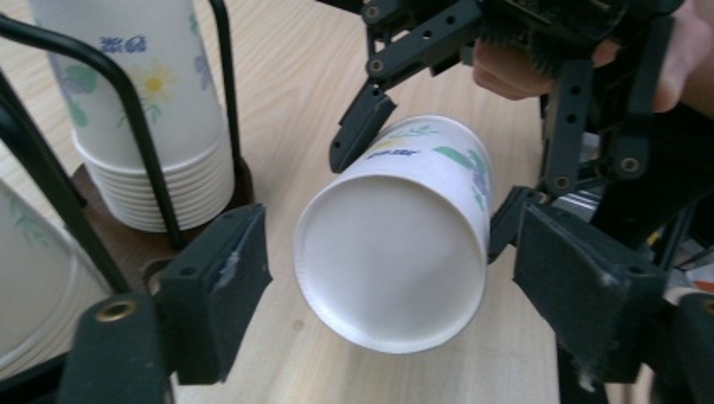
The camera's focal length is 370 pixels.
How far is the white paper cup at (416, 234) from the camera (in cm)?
9.7
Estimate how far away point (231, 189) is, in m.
0.229
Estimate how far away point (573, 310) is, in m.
0.073
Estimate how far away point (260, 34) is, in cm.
39.1
